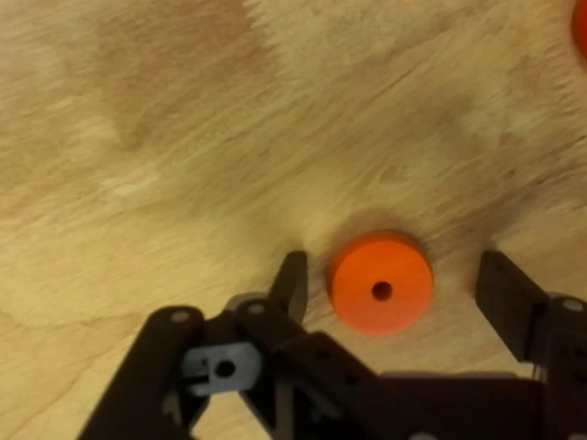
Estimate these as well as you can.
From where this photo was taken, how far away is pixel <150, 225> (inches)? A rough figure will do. About 6 inches from the camera.
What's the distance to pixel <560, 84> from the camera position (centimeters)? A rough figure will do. Approximately 15 centimeters.
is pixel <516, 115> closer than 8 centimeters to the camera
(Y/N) N
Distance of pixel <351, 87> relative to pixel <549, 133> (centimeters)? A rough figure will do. The distance is about 7 centimeters.
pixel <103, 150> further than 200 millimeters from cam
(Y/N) N
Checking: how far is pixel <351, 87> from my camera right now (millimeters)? Pixel <351, 87> sits about 145 millimeters away.
